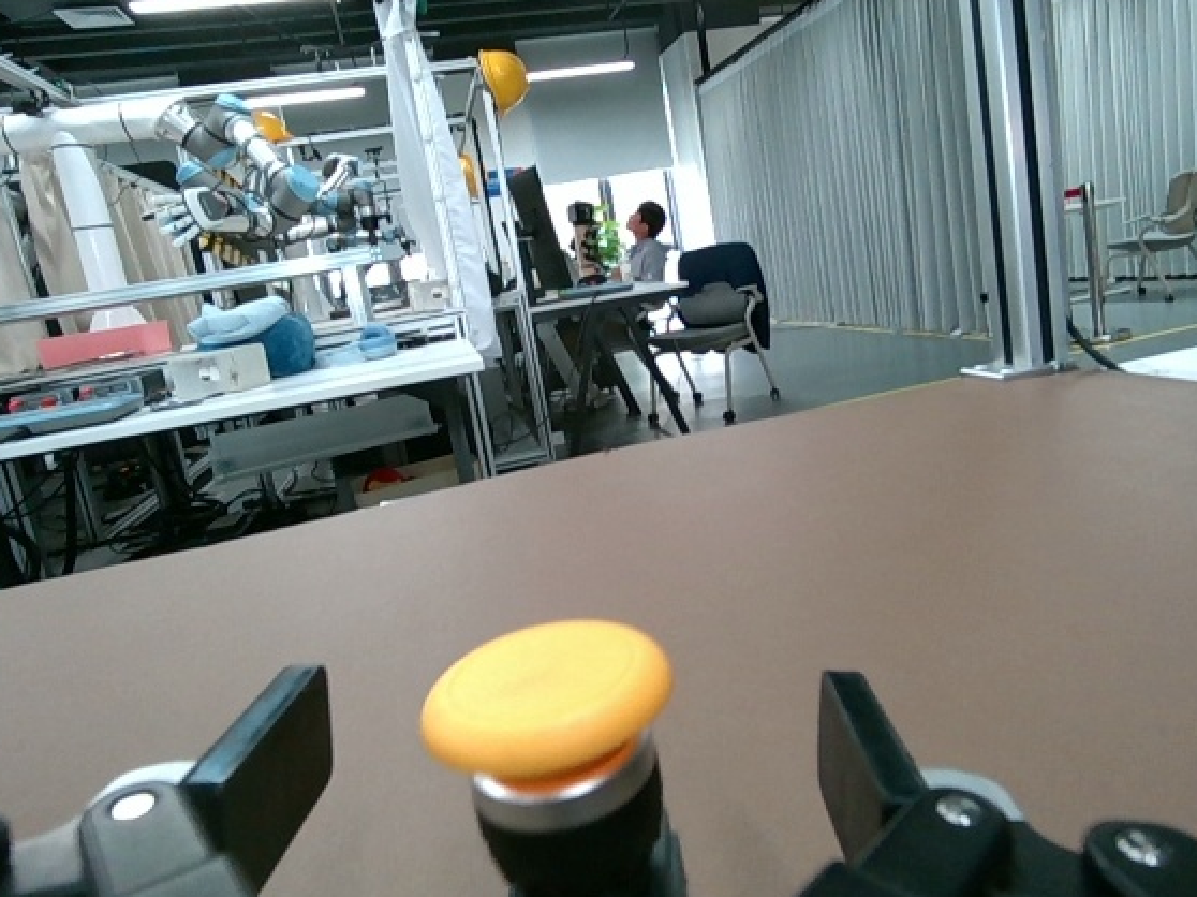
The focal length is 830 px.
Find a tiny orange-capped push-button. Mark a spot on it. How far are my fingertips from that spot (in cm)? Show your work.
Where the fingertips would meet: at (574, 716), depth ~ 16.4 cm
Tiny orange-capped push-button: at (550, 702), depth ~ 11.2 cm
Ahead = object depth - fingertip depth = 11.2 - 16.4 = -5.2 cm
Right of the fingertips ~ 0.0 cm
Down from the fingertips ~ -2.2 cm
Straight-line distance = sqrt(ahead**2 + right**2 + down**2) = sqrt((-5.2)**2 + 0.0**2 + (-2.2)**2) = 5.6 cm
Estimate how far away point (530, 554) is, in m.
0.41
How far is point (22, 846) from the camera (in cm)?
10.4
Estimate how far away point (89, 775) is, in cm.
27.1
